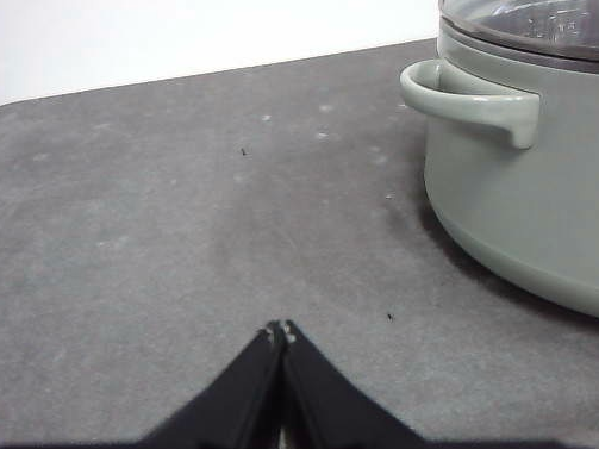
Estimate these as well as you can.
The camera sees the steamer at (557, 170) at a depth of 24.0 centimetres.
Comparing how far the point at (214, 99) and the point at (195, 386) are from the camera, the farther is the point at (214, 99).
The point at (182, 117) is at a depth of 60.8 centimetres.
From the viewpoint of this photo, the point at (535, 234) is 26.3 centimetres away.
